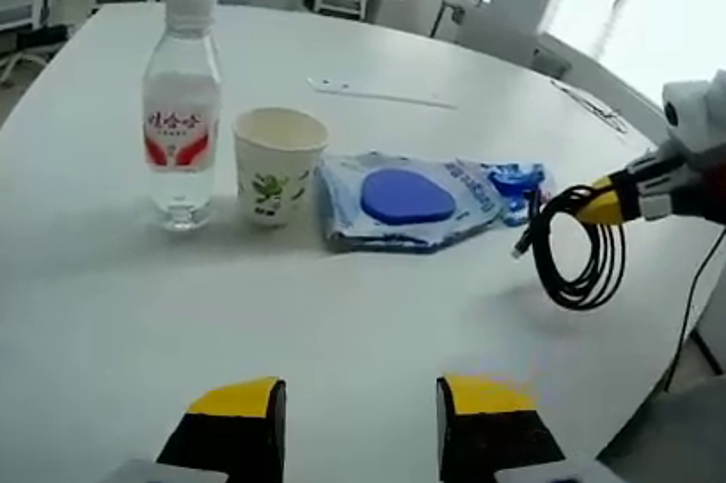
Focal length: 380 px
(1) gripper aperture needed for the paper cup @ (276, 164)? Answer in millimeters.
Solution: roughly 62 millimetres
(2) How long is the paper cup @ (276, 164) physically? Answer in millimeters.
Solution: roughly 96 millimetres
(3) How far would I have to move to get from the paper cup @ (276, 164) to the white table @ (50, 327) in a straight line? Answer in millimeters.
Solution: roughly 199 millimetres
